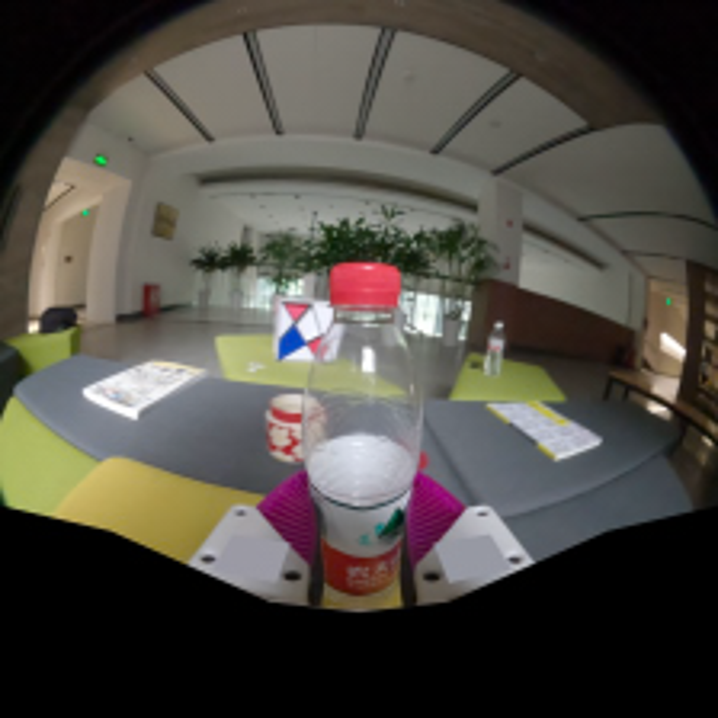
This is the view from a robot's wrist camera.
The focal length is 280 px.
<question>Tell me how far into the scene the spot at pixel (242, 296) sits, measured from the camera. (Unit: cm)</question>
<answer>598.6 cm</answer>
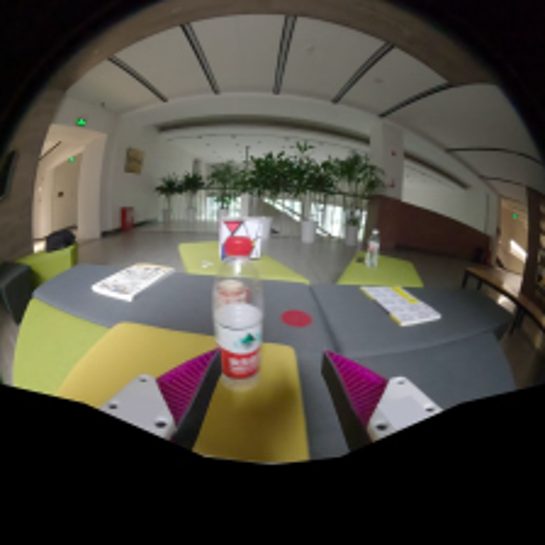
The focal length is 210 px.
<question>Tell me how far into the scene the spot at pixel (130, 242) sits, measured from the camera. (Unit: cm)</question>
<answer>325.1 cm</answer>
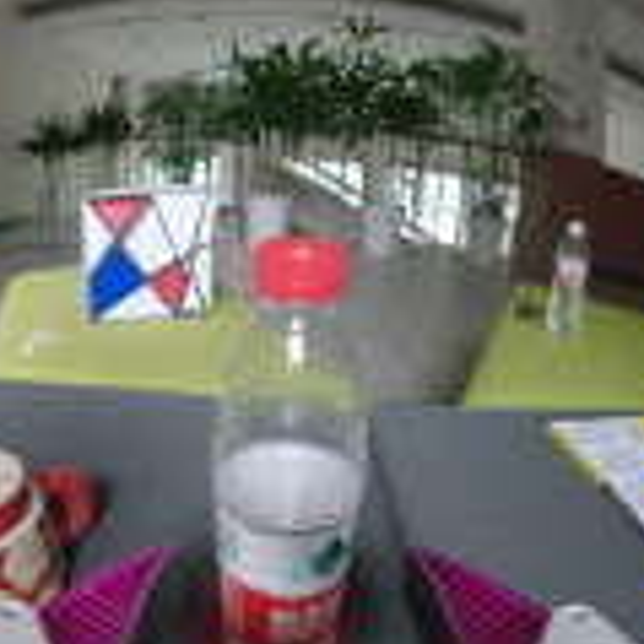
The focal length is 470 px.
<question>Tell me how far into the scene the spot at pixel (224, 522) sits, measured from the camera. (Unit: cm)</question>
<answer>17.7 cm</answer>
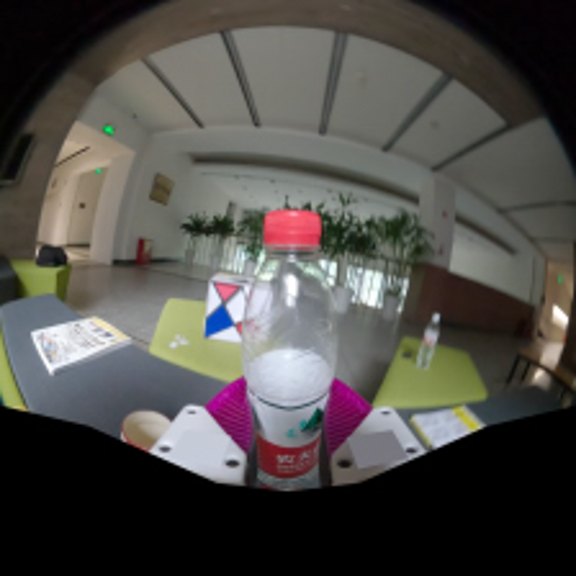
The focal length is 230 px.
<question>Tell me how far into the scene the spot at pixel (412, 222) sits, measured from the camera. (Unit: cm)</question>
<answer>348.1 cm</answer>
